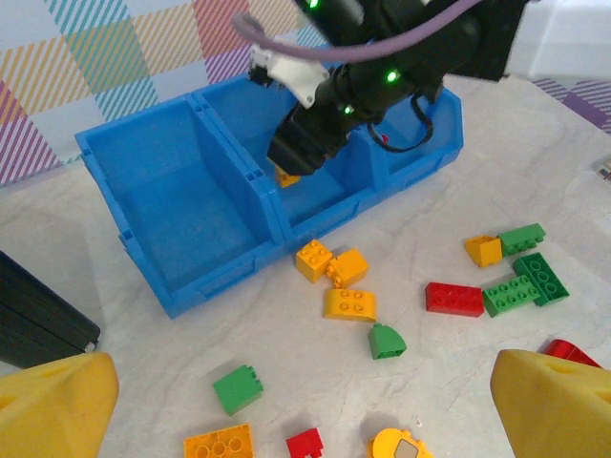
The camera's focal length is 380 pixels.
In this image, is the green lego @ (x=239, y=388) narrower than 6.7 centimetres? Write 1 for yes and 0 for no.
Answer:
1
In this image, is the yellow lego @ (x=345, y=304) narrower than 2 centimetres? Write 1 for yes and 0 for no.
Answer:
0
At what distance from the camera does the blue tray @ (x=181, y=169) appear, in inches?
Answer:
Approx. 22.1 inches.
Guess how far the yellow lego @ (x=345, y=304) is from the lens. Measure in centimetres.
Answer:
Approx. 44.0 centimetres.
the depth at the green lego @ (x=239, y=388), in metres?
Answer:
Approx. 0.375 metres.
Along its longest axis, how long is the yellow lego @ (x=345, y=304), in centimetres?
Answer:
Approx. 6.0 centimetres.
